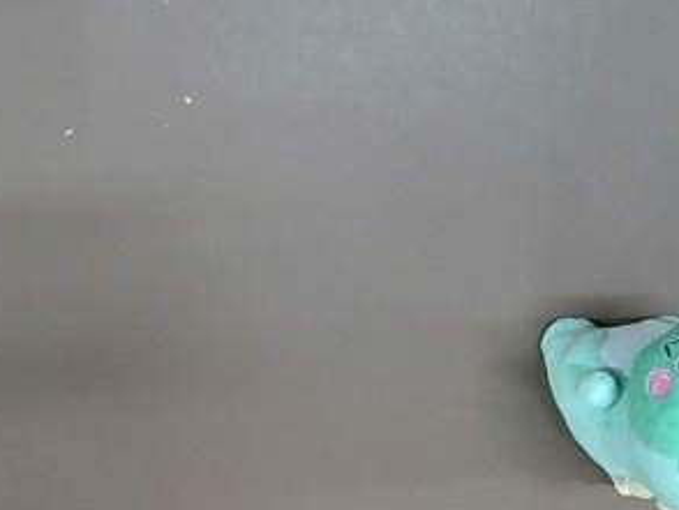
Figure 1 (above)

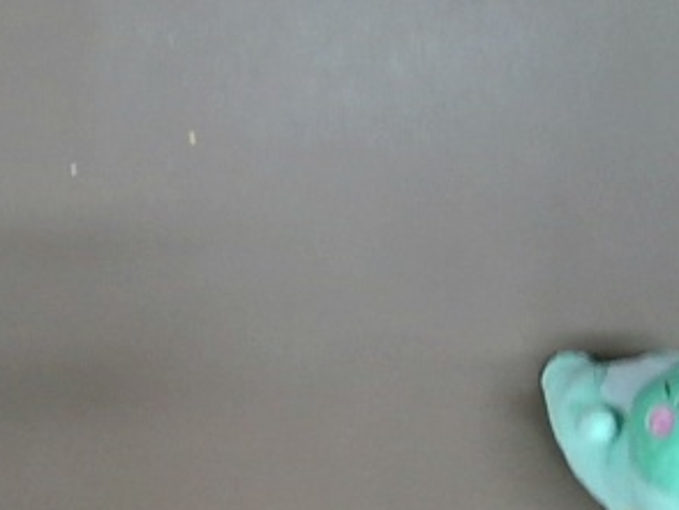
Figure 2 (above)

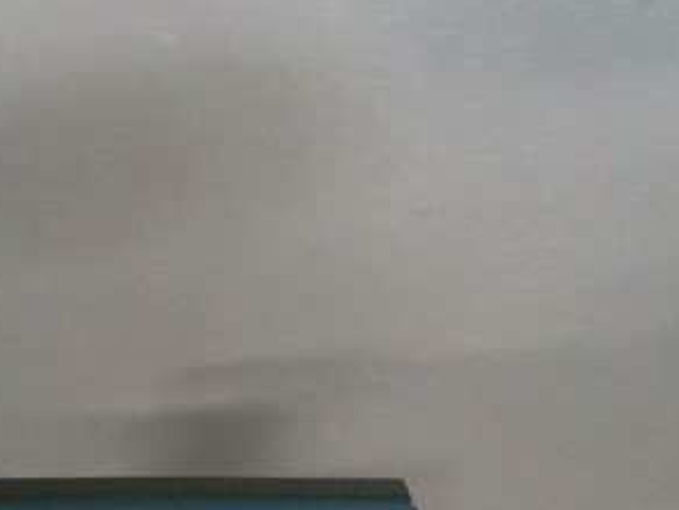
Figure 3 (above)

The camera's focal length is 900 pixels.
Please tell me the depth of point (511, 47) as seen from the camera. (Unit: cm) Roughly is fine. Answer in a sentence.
Point (511, 47) is at a depth of 18cm.
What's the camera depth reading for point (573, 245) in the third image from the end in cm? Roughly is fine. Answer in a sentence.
The camera sees point (573, 245) in the third image from the end at a depth of 63cm.
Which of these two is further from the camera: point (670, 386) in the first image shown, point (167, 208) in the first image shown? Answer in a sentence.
Comparing how far point (670, 386) in the first image shown and point (167, 208) in the first image shown are from the camera, the farther is point (167, 208) in the first image shown.
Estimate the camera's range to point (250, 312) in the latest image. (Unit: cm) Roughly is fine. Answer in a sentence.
The camera sees point (250, 312) in the latest image at a depth of 18cm.
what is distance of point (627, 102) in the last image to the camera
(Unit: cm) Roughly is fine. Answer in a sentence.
The estimated depth of point (627, 102) in the last image from the camera is 18cm.
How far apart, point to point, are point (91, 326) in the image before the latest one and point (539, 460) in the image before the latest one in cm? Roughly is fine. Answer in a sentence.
The Euclidean distance from point (91, 326) in the image before the latest one to point (539, 460) in the image before the latest one measures 33cm.
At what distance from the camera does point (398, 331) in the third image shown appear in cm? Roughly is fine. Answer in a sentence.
The camera is separated from point (398, 331) in the third image shown by 19cm.
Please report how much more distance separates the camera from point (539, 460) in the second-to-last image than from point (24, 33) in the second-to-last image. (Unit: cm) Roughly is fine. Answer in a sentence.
Point (539, 460) in the second-to-last image is more remote from the camera than point (24, 33) in the second-to-last image by 9cm.
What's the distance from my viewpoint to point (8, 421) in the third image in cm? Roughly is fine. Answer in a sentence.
From the lens, point (8, 421) in the third image is about 18cm away.
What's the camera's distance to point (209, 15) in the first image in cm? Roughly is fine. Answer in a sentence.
Point (209, 15) in the first image sits 57cm from the camera.
